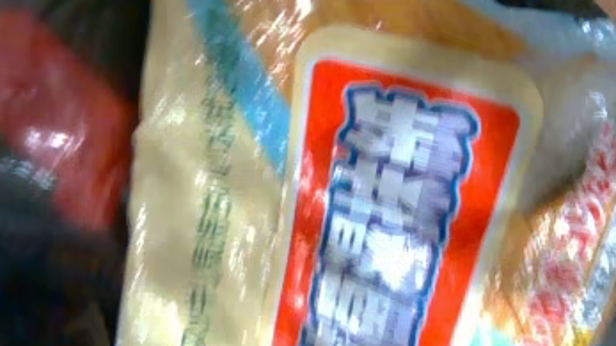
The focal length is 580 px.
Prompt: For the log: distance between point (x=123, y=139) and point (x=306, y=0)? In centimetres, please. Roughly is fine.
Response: 7

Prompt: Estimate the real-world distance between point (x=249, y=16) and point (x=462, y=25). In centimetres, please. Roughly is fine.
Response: 4

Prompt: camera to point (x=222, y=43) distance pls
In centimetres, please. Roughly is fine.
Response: 11

